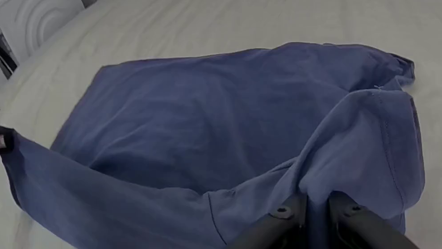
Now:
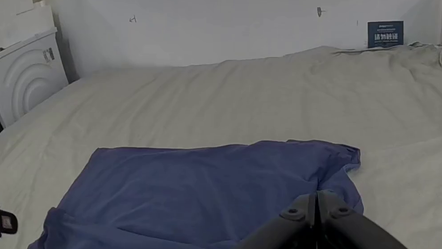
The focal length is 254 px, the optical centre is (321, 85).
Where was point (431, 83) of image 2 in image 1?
out of view
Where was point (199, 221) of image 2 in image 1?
[204, 145]
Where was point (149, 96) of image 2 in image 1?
[164, 6]
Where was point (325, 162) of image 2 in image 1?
[370, 74]
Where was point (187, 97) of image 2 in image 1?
[205, 2]
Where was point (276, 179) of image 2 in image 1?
[306, 92]
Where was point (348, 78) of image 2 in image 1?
out of view
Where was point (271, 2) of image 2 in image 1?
out of view
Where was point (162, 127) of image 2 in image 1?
[174, 35]
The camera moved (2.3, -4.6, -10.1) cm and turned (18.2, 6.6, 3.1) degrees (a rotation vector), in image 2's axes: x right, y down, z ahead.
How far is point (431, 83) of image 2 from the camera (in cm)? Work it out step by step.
Same point in image 1: out of view, so can't triangulate
Estimated depth: about 71.2 cm
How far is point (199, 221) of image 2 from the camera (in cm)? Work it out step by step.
Same point in image 1: (204, 145)
Lens distortion: too large to triangulate
Estimated depth: about 33.5 cm
